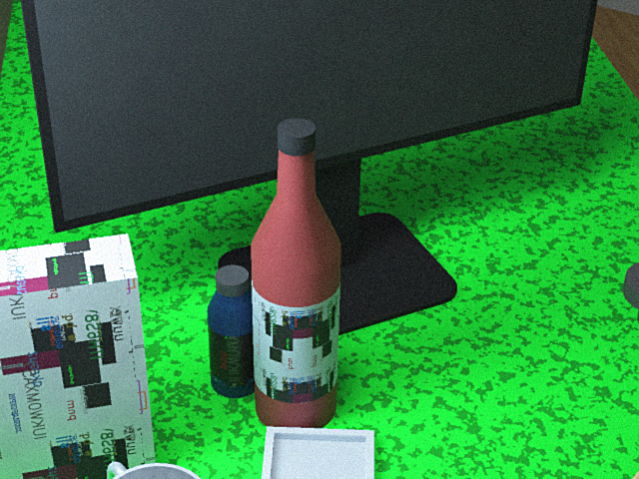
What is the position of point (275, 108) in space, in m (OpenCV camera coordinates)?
(-0.041, -0.122, 1.096)

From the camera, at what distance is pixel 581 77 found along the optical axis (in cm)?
124.8

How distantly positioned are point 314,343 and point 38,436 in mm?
242

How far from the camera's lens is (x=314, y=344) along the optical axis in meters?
1.012

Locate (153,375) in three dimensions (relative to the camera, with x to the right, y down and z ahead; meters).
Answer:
(-0.160, 0.131, 1.133)

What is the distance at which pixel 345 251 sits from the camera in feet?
4.101

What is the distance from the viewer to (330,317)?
1.010 metres

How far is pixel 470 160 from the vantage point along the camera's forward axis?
145.7cm

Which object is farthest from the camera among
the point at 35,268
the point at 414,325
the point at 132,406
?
the point at 414,325

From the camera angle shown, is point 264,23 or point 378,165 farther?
point 378,165

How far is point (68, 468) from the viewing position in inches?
39.39

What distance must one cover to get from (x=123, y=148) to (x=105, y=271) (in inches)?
6.95

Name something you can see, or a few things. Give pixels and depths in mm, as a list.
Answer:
- monitor (266, 63): 1064 mm

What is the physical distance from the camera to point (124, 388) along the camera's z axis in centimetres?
96.5

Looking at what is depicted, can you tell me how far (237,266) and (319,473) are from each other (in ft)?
0.648

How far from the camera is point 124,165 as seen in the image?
1057 mm

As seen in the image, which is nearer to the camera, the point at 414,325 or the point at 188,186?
the point at 188,186

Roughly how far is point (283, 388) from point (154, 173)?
0.229m
